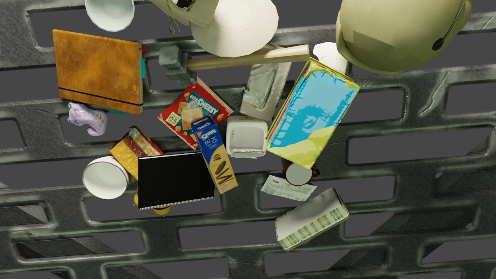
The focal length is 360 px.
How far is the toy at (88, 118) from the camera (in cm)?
90.0
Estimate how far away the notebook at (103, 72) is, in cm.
82.3
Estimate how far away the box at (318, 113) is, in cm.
79.8
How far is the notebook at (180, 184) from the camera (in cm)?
93.7
